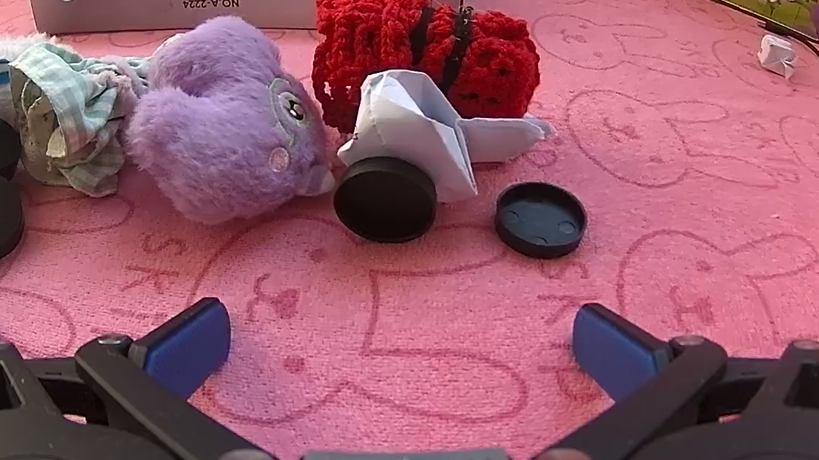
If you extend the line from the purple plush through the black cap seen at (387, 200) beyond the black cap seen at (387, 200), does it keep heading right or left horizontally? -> right
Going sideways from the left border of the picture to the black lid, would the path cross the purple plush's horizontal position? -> yes
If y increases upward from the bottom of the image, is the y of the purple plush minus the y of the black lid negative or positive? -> positive
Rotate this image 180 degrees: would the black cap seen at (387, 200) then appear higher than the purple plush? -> yes
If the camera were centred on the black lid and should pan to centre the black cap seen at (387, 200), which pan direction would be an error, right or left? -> right
